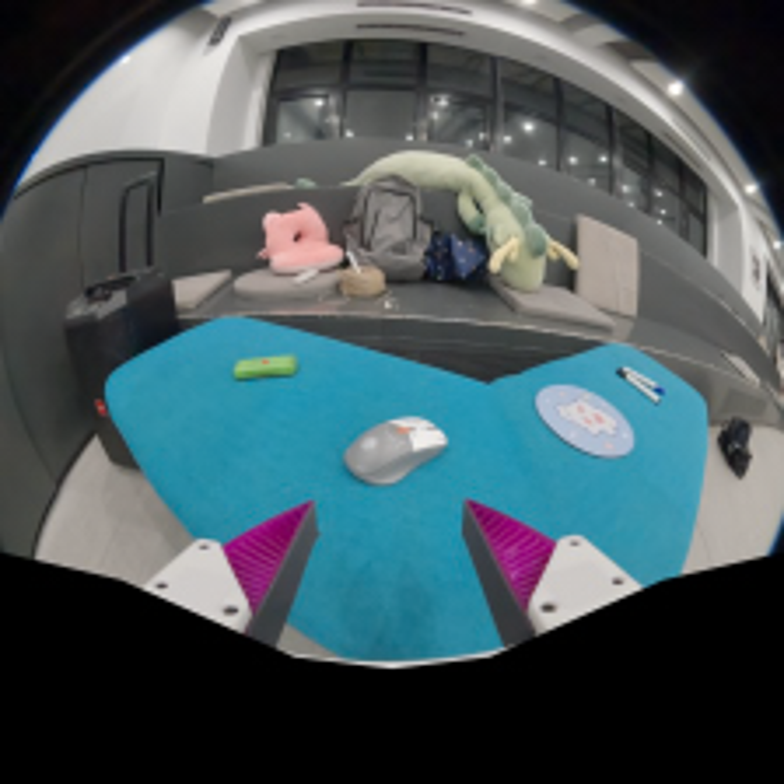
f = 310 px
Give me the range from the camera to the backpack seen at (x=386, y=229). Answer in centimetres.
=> The backpack seen at (x=386, y=229) sits about 103.9 cm away.
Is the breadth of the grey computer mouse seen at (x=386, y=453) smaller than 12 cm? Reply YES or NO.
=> YES
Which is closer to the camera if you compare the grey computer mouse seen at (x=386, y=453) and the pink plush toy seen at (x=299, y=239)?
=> I'd say the grey computer mouse.
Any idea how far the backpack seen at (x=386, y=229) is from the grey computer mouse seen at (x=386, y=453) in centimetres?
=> About 98.3 cm.
